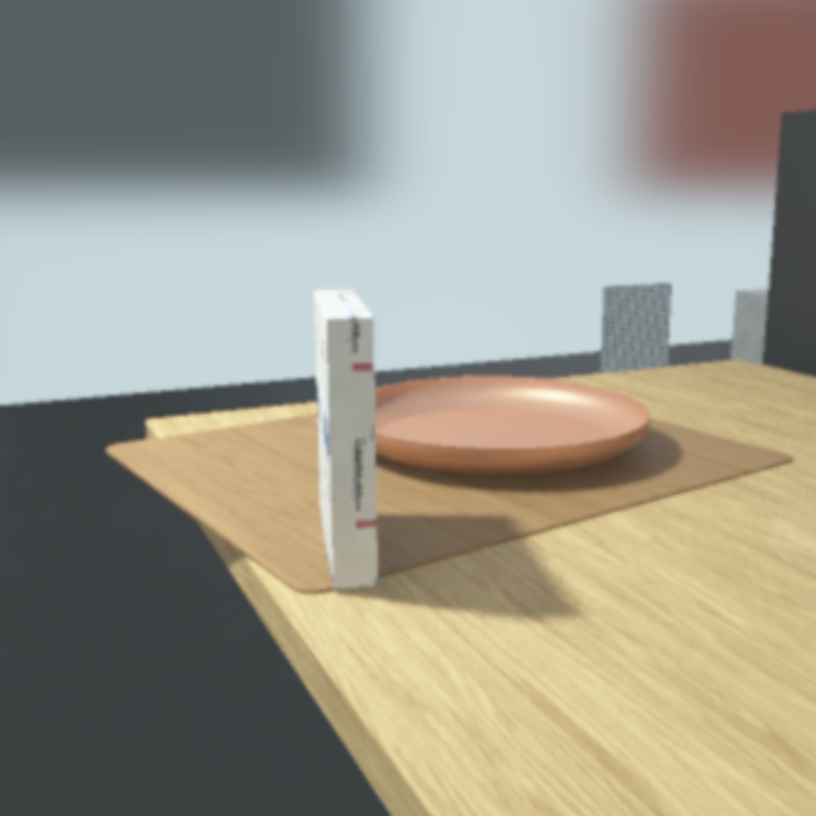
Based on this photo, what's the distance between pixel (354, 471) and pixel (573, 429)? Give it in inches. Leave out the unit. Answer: 13.5
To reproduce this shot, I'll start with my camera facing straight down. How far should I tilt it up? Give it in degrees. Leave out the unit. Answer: 77
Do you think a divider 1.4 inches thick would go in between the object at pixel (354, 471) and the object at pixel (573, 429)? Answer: yes
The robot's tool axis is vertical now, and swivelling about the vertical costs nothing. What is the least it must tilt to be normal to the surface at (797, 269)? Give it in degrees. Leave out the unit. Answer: 90
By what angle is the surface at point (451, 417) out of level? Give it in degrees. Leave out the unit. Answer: 2
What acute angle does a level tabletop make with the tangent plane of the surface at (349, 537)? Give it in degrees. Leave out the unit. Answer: 90
